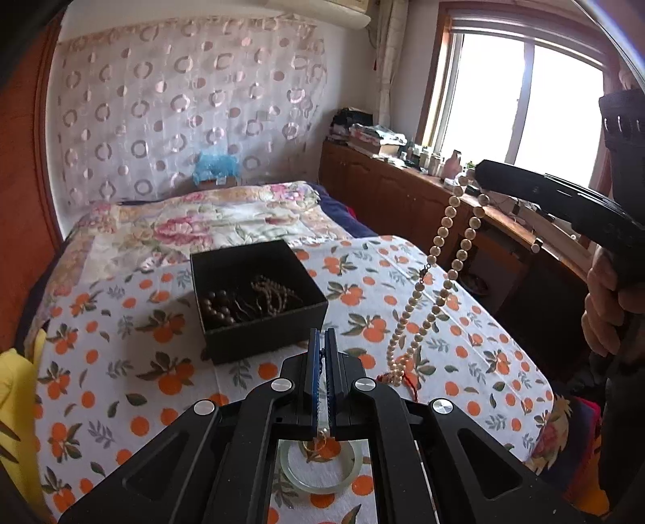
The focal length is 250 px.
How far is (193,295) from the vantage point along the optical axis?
29.6 cm

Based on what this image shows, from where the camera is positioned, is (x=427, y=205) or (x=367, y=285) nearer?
(x=367, y=285)

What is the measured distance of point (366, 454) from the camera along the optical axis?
17.9 centimetres

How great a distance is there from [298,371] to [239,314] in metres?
0.208

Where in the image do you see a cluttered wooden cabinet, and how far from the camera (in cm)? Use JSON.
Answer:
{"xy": [403, 190], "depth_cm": 149.6}

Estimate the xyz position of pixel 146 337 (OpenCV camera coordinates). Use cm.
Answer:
(-20.3, 7.4, 22.8)

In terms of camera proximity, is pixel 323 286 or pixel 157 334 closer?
pixel 157 334

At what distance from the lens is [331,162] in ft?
6.805

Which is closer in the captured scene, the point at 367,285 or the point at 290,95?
the point at 367,285

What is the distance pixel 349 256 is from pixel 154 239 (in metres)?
0.872

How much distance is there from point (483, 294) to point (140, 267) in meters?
1.816

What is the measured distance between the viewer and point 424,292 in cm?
38.7

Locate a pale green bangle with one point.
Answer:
[319,470]

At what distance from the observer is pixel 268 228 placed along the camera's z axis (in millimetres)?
1047

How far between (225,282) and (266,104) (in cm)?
193.5

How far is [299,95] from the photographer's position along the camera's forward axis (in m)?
1.677

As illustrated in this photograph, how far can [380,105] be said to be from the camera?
1731 mm

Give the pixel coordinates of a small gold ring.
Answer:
[319, 441]

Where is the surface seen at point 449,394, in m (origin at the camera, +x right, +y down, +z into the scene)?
(0.150, 0.141, 0.239)

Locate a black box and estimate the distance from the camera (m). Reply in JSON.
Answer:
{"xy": [266, 335], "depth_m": 0.233}

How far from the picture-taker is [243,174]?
1.913m
